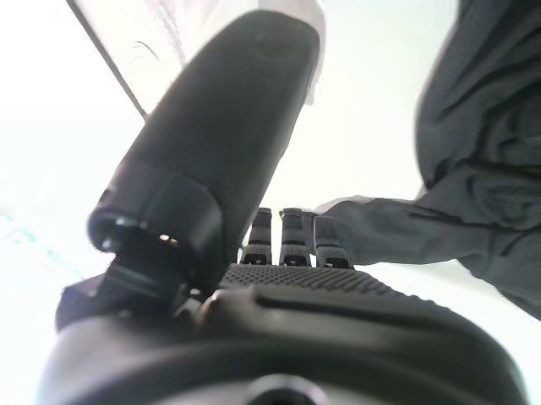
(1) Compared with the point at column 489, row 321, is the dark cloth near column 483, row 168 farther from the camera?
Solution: no
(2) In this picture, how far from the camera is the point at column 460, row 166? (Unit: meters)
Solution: 0.295
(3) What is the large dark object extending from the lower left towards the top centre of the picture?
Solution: It is a finger of the robot's own hand, most likely the thumb.
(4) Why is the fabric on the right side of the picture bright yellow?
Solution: The fabric on the right is not bright yellow; it is dark grey or black.
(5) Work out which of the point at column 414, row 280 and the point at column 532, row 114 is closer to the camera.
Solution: point at column 532, row 114
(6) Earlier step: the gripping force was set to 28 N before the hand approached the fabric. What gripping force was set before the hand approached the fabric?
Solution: The gripping force was set to 28 N.
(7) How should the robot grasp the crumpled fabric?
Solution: Pinch a raised fold gently.
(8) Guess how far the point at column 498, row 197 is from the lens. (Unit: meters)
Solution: 0.263
